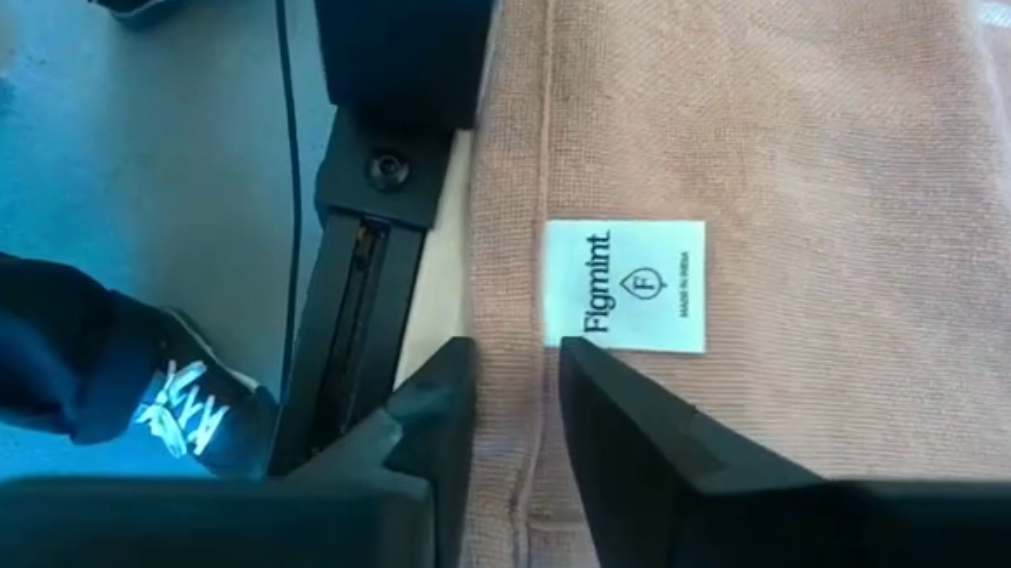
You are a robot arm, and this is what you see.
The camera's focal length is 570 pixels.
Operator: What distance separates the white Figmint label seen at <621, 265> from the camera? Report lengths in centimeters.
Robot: 12.0 centimeters
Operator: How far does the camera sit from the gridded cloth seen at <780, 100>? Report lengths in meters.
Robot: 0.136 meters
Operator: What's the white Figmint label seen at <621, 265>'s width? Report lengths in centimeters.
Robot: 3.5 centimeters
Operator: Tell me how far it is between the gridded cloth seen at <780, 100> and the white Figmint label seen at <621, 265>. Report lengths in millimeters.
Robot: 61 millimeters
